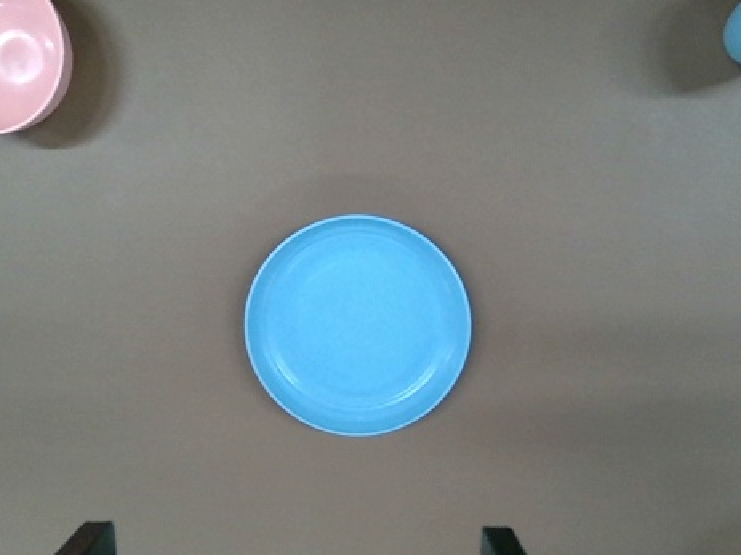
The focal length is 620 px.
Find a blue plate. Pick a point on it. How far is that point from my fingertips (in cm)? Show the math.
Where the fingertips would meet: pixel (304, 541), depth ≈ 16.4 cm
Blue plate: pixel (357, 312), depth ≈ 56.1 cm
Forward = object depth − fingertip depth = 56.1 − 16.4 = 39.7 cm
Right of the fingertips ≈ 2.2 cm
Down from the fingertips ≈ -6.3 cm
Straight-line distance = √(forward² + right² + down²) = √(39.7² + 2.2² + (-6.3)²) = 40.3 cm
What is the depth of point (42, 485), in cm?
61.4
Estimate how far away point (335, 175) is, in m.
0.543
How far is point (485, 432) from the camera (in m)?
0.578
